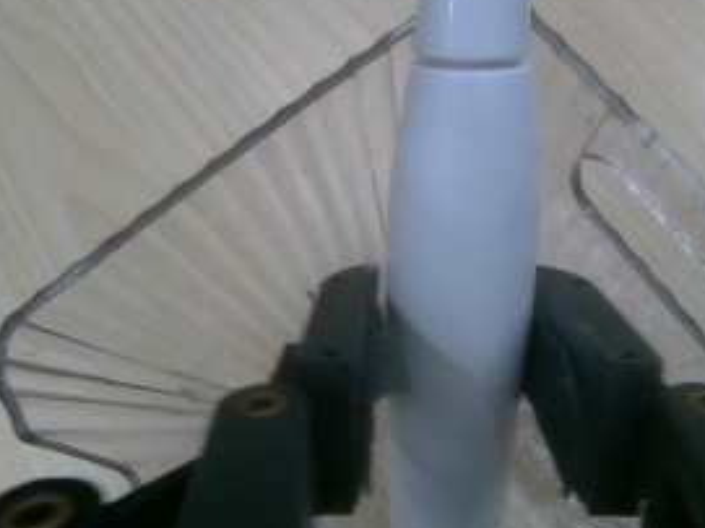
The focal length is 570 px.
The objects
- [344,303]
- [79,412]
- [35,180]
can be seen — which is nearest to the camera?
[344,303]

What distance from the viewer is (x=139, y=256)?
20.0 cm

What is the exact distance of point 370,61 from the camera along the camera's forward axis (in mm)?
216

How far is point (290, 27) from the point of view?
0.223 meters

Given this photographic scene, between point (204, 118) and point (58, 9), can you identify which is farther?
point (58, 9)

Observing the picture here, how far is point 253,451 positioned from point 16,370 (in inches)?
6.46

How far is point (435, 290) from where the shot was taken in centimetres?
8.3

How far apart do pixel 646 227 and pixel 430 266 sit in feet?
0.451

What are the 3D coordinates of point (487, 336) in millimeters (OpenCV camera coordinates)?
(21, 11, 84)

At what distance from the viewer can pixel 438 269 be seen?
0.269ft

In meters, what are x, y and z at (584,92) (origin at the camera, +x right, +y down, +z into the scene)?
(0.086, -0.063, 0.203)

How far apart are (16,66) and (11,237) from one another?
0.233 ft

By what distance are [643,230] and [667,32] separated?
0.271 feet

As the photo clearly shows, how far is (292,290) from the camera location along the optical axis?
0.630ft

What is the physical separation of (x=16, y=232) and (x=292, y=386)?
0.573ft

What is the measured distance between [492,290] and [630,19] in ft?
0.602

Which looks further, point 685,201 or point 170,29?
point 170,29

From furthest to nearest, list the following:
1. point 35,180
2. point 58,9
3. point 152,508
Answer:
point 58,9 > point 35,180 > point 152,508

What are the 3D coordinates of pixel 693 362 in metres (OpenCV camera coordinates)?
(0.109, 0.032, 0.171)

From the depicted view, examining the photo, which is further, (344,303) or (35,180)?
(35,180)

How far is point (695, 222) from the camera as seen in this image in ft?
0.605

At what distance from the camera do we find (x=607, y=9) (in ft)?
0.697

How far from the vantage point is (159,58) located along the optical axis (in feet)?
0.735
